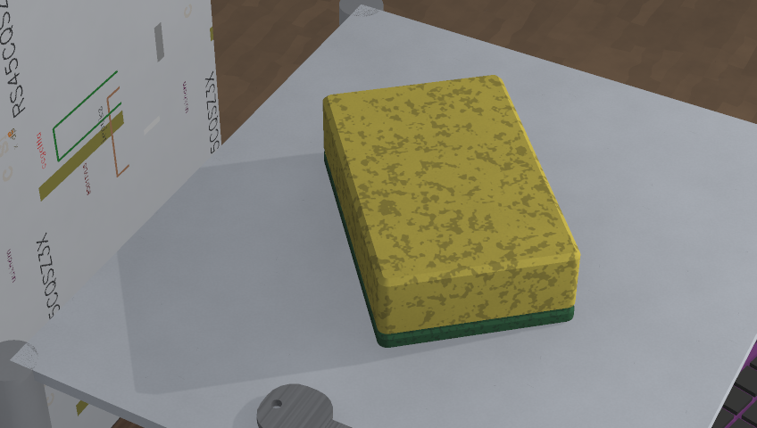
Input: Which is closer to where the photo was taken from, the spot at (x=529, y=397) or the spot at (x=480, y=31)?
Output: The spot at (x=529, y=397).
Input: I'm wondering how far the spot at (x=135, y=208) is from the sponge located at (x=447, y=211). Answer in centimeters.
Output: About 56.2 centimeters.
Input: camera to the spot at (x=722, y=426) distance pls
Answer in centimeters.
Output: About 91.6 centimeters.
